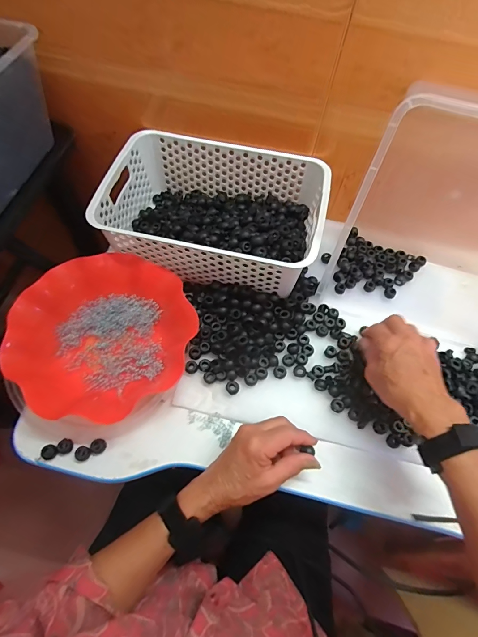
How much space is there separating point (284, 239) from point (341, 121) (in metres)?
0.179

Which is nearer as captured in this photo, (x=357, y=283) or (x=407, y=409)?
(x=407, y=409)

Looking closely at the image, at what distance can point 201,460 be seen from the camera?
44.8 cm

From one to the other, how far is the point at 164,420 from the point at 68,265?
24.7cm

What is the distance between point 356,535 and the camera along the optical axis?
37.68 inches

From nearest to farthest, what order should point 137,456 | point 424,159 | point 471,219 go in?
point 137,456 < point 424,159 < point 471,219

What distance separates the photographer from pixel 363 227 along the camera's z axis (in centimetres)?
57.8

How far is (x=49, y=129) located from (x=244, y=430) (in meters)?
0.512

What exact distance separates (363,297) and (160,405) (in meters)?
0.341

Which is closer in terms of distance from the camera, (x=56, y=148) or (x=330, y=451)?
(x=330, y=451)

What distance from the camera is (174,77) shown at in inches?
24.54

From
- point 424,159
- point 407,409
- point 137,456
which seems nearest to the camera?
point 407,409

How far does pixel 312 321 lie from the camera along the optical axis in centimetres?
52.2

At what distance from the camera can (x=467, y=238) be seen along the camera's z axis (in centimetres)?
55.6

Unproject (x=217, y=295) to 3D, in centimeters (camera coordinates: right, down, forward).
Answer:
(-3.1, -3.4, 51.1)

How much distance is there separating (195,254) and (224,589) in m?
0.431

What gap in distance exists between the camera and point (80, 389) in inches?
18.10

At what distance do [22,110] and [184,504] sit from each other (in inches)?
20.66

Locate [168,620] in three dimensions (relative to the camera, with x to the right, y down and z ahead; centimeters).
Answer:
(-7.2, 31.1, 36.5)

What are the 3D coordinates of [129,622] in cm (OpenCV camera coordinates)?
(-10.4, 28.7, 33.5)

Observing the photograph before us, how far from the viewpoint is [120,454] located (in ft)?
1.459

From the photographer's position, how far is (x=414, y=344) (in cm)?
41.7

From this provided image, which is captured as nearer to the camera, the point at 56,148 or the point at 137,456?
the point at 137,456
